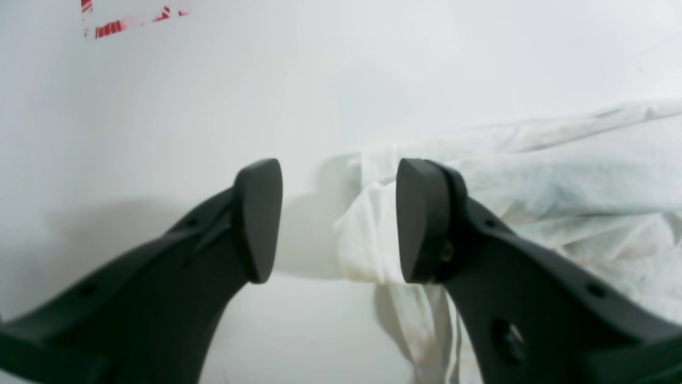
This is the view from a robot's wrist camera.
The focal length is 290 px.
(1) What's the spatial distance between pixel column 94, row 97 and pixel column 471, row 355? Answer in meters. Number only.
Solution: 0.310
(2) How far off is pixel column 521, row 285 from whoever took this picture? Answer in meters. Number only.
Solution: 0.063
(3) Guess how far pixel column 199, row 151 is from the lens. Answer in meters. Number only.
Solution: 0.197
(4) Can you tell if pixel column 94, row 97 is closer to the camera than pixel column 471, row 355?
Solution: nope
